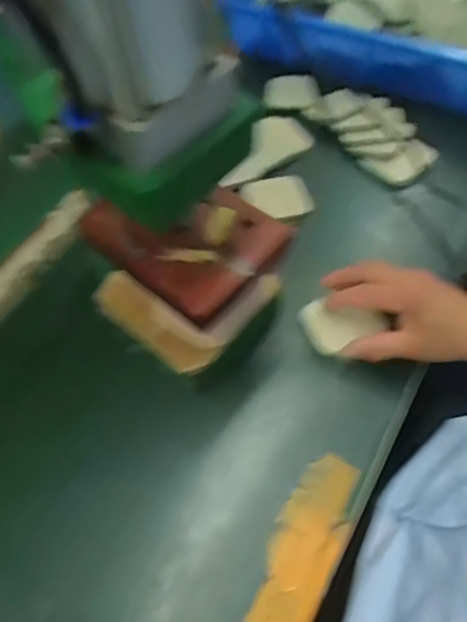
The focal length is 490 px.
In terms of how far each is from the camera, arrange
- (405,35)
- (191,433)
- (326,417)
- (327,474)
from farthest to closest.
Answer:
(405,35) → (191,433) → (326,417) → (327,474)

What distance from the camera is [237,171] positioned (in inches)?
27.47

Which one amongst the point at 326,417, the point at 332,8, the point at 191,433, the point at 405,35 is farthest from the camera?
the point at 332,8

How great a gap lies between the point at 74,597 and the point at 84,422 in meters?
0.186

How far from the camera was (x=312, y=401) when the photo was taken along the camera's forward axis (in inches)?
19.46

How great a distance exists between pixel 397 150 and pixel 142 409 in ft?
1.389

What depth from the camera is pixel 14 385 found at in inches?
21.20

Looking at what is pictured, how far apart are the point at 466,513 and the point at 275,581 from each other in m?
0.150

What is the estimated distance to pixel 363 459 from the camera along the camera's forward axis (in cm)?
50.2

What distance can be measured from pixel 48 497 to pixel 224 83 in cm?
48.0

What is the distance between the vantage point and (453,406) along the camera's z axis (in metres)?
0.563

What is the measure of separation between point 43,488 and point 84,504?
0.049 metres

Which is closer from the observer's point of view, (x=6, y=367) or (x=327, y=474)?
(x=327, y=474)

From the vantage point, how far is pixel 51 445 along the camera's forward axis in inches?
21.86

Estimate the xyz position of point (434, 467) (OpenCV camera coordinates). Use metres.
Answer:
(0.194, 0.151, 0.470)

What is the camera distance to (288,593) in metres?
0.365

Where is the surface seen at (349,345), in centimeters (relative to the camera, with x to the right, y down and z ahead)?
(10.4, 3.1, 43.8)

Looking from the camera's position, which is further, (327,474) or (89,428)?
(89,428)

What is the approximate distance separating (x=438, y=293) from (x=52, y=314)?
1.281ft

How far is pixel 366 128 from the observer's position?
0.569m

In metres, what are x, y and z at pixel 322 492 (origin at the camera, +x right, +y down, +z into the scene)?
(0.074, 0.150, 0.403)

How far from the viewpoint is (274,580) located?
371mm
